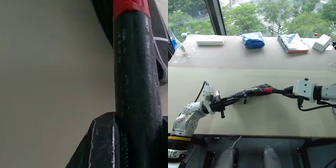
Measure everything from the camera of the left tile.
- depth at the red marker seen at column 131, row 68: 3.7in.
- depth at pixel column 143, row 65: 3.7in.
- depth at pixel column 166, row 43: 7.7in.
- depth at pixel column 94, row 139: 2.8in.
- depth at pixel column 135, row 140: 3.1in.
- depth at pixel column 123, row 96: 3.5in.
